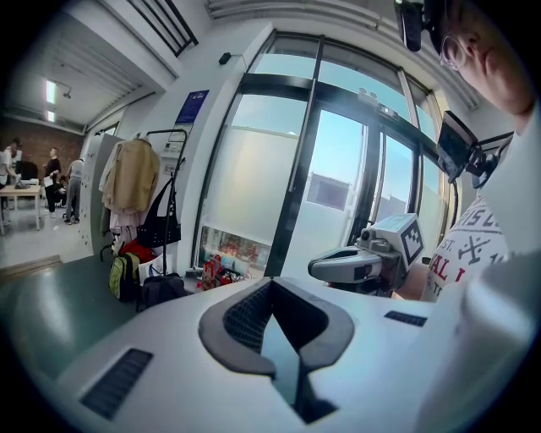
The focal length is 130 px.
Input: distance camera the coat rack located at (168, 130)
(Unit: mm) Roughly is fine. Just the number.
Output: 881
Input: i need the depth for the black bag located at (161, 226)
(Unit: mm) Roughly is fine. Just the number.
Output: 875
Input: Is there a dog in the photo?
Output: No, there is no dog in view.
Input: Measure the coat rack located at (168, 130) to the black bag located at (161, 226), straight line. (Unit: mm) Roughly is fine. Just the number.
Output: 897
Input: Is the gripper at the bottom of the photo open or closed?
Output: The gripper is open, with a gap between its dark jaws.
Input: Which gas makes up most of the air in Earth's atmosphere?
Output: Nitrogen
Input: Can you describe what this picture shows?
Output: A fisheye view over a gripper shows an indoor space with tall windows, clothes and bags on and around a rack, a person close by on the right, and a few people in the background on the left.
